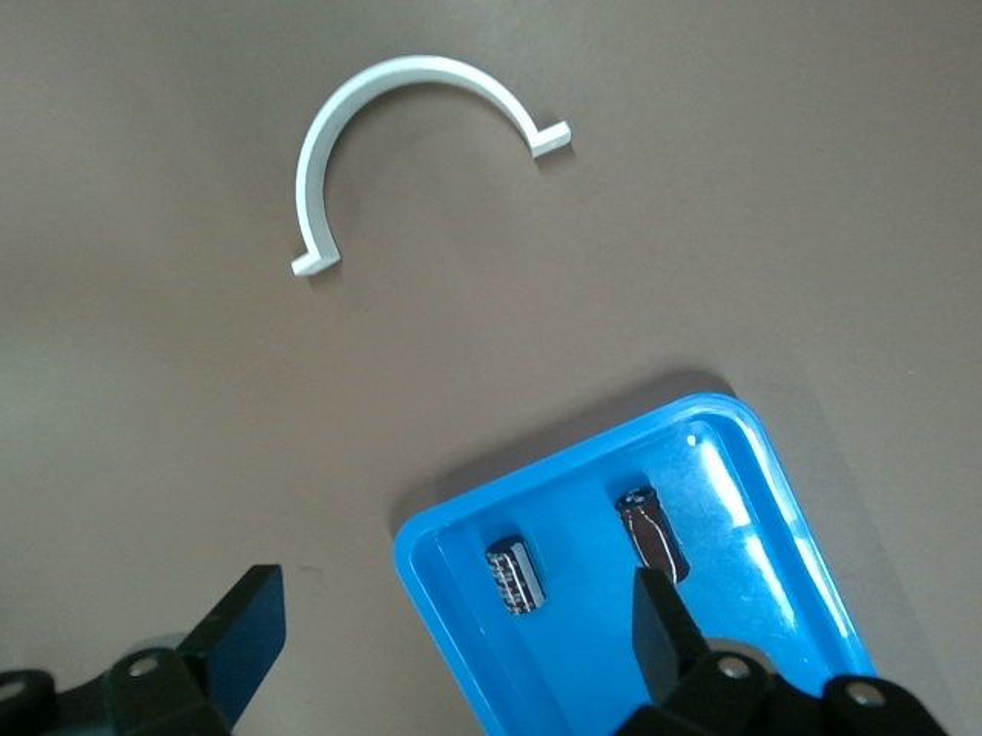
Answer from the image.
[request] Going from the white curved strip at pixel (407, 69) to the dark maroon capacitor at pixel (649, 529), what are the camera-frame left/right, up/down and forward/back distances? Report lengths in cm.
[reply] Right: 15.5 cm, down: 28.8 cm, forward: 2.7 cm.
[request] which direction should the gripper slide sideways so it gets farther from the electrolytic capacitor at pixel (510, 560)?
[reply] Left.
